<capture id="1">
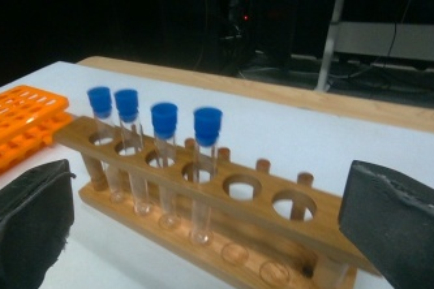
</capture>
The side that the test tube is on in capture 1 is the left.
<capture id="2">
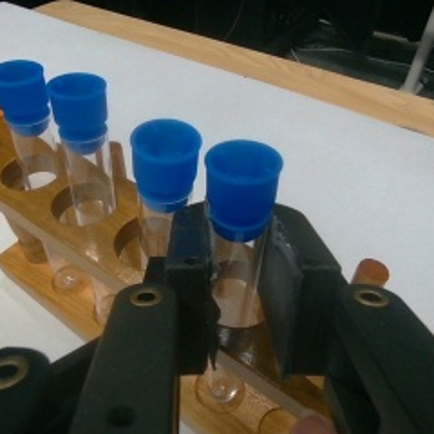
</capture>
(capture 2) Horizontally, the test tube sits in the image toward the left.
